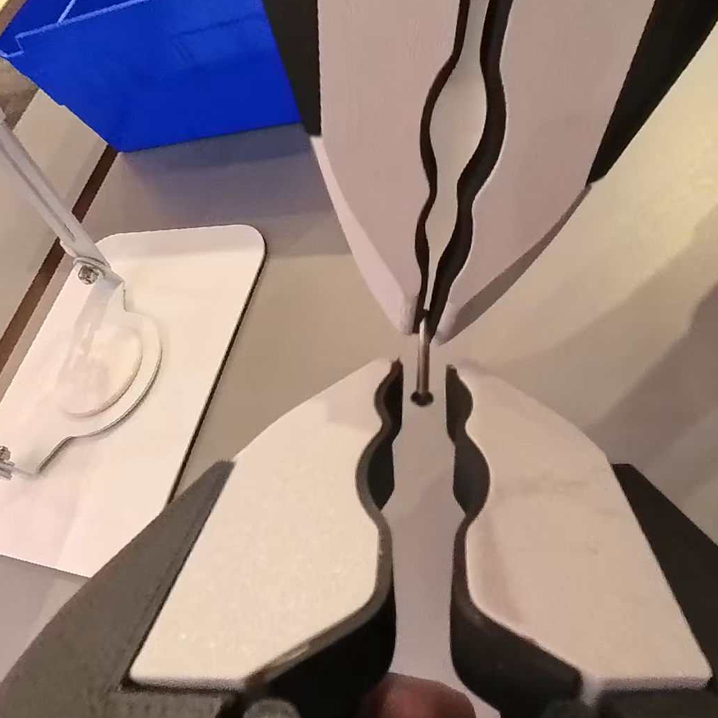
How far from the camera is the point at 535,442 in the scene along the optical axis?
95 millimetres

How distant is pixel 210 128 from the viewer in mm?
456

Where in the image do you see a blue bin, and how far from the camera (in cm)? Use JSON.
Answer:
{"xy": [159, 30], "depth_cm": 38.1}

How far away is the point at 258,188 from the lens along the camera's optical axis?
40.9cm

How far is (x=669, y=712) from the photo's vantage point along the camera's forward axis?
0.05 meters

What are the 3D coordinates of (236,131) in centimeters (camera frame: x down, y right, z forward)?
(-16.5, -8.6, 45.2)

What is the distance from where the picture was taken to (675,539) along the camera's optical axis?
74mm

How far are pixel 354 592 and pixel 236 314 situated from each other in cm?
29.4

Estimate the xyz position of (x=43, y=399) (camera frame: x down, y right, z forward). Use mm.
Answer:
(28, -194, 380)

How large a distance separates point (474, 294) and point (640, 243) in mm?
167

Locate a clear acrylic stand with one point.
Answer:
[71, 380]

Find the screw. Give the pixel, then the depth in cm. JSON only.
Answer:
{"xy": [422, 358], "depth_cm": 14.7}

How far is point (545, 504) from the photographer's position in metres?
0.08

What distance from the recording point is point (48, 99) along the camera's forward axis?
62.8cm

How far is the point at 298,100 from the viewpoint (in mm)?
121

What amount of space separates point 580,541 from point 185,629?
0.173ft

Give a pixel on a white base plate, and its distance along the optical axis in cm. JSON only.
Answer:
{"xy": [188, 321], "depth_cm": 36.5}
